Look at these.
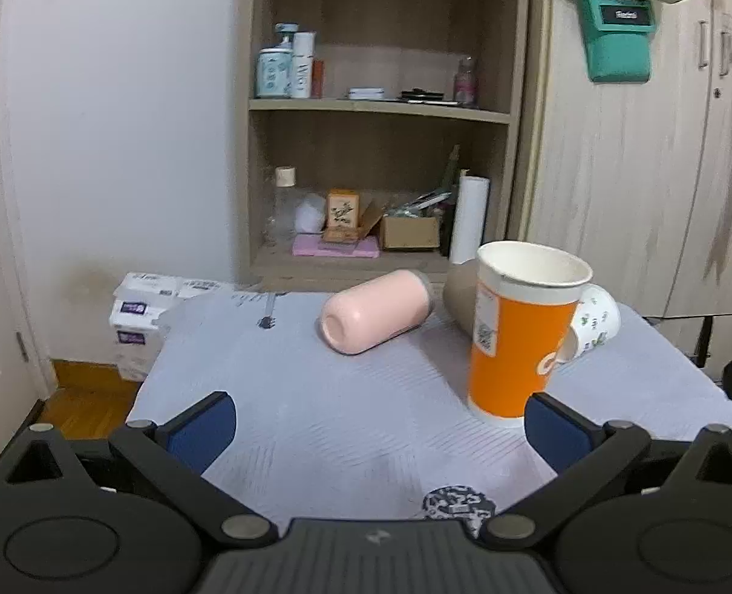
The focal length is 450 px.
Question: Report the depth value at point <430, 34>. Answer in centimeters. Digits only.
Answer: 90.3

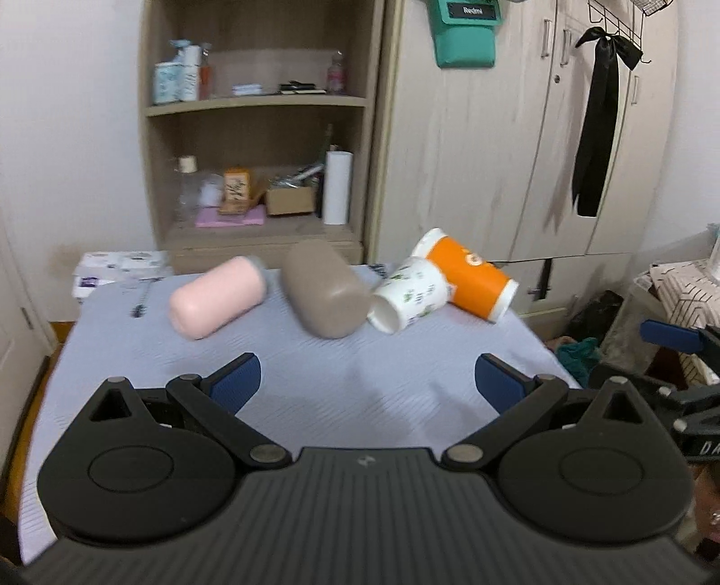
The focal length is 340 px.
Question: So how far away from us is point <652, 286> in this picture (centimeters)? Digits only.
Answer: 70.9

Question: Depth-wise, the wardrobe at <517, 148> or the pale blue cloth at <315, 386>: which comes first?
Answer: pale blue cloth

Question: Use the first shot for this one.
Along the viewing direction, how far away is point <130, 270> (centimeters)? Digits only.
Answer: 119.3

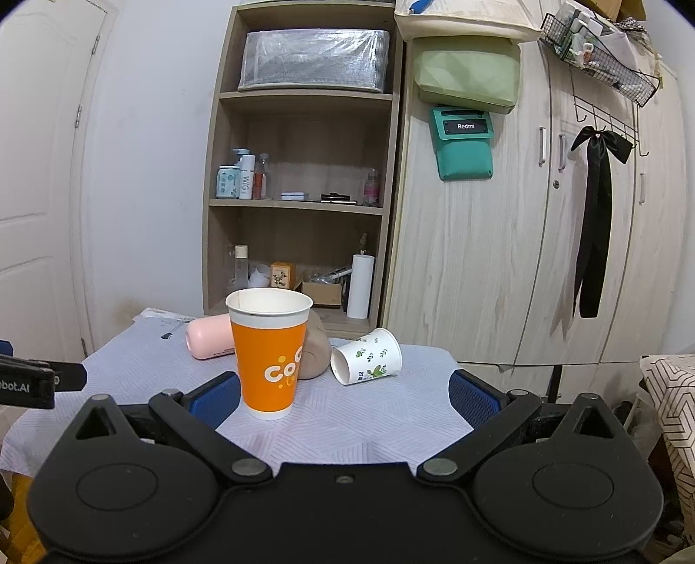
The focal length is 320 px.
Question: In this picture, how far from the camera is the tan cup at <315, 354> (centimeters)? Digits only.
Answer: 42.0

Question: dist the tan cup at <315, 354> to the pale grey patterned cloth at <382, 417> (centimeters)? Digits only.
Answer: 12.0

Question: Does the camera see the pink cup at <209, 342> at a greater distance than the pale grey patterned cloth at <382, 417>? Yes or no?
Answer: yes

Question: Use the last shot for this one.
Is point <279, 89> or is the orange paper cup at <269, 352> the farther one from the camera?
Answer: point <279, 89>

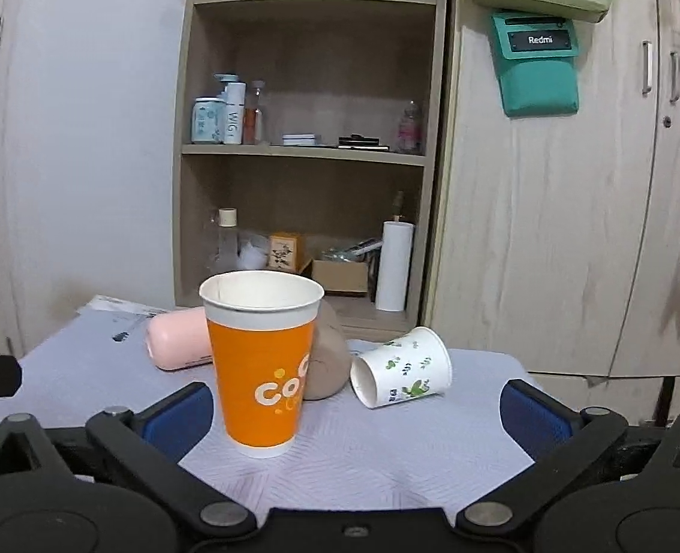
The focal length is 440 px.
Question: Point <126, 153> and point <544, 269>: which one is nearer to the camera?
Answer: point <544, 269>

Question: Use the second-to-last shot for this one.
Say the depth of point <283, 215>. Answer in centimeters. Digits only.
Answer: 105.5

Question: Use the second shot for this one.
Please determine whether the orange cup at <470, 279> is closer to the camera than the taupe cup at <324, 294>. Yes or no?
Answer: no

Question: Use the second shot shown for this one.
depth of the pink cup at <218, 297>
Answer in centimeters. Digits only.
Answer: 33.3

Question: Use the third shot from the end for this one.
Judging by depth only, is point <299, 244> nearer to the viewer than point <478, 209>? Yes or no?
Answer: yes

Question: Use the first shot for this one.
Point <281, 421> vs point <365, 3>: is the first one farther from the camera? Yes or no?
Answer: no

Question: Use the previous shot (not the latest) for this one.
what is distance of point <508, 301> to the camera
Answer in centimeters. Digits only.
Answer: 76.0

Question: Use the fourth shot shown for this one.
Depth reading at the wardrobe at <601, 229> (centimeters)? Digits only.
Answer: 68.9

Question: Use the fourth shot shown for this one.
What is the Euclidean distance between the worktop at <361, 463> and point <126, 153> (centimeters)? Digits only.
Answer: 116.9

